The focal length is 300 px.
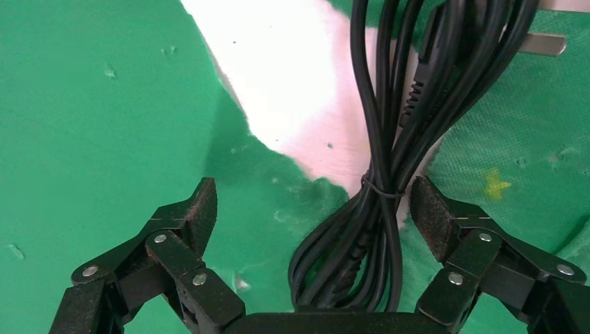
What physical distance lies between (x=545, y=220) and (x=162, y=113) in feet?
0.675

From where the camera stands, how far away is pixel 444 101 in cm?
12.5

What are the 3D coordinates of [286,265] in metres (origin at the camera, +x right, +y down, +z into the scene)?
(-0.005, 0.058, 0.186)

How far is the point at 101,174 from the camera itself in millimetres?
196

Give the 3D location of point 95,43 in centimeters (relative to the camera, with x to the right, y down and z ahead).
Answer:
(-11.2, -7.1, 16.7)

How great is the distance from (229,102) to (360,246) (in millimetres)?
102

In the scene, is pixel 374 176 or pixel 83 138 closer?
pixel 374 176

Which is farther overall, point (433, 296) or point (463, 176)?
point (463, 176)

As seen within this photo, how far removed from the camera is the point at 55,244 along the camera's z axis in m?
0.228

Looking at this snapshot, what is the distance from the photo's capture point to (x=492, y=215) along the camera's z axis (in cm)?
14.9

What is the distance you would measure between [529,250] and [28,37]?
0.875 feet

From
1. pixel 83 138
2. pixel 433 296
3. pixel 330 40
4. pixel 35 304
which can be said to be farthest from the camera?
pixel 35 304

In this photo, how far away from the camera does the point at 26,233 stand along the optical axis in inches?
9.08

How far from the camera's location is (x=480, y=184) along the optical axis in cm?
14.5

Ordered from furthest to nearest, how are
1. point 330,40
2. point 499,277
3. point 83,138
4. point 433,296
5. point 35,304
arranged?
point 35,304
point 83,138
point 330,40
point 499,277
point 433,296

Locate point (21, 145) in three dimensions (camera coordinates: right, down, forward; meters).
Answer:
(-0.186, -0.017, 0.203)

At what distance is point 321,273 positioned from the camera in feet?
0.542

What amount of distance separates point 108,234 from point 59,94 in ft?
0.316

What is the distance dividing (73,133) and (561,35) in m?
0.259

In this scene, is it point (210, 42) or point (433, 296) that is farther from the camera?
point (210, 42)

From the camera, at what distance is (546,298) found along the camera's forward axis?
8.8 centimetres

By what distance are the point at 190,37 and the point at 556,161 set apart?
0.603 ft

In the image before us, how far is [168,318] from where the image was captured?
225 millimetres
